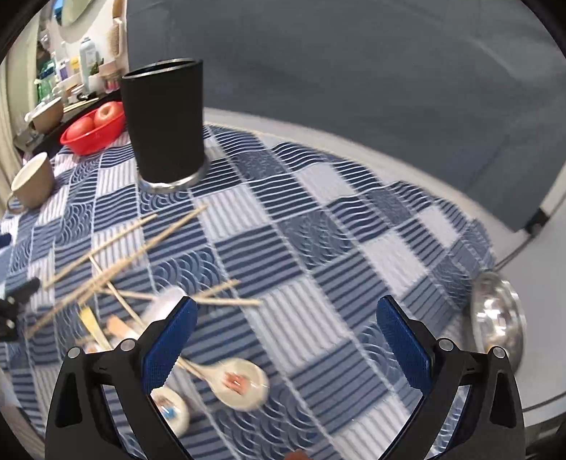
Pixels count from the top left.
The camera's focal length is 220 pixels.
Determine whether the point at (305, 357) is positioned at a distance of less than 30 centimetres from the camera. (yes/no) Yes.
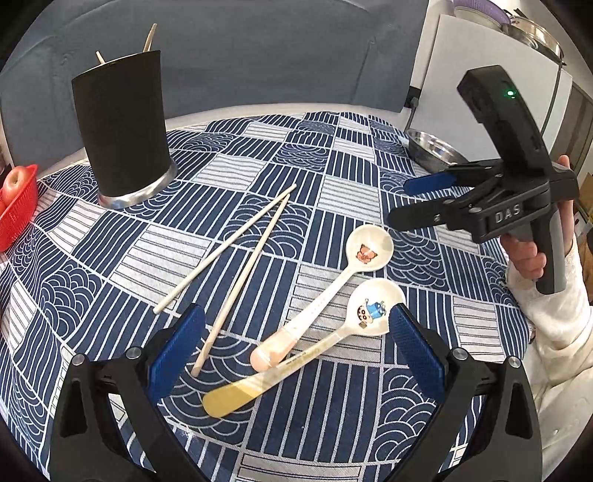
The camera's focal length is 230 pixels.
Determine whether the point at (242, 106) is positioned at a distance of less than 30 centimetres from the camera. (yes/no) No.
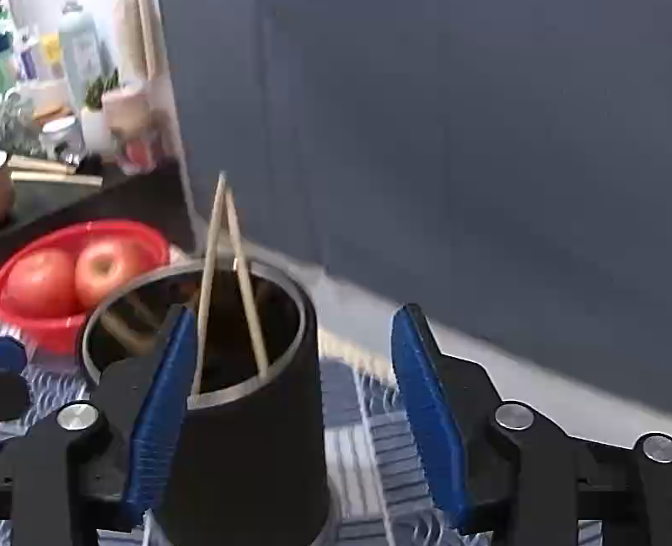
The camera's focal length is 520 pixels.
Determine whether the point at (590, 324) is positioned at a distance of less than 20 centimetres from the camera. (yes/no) No.
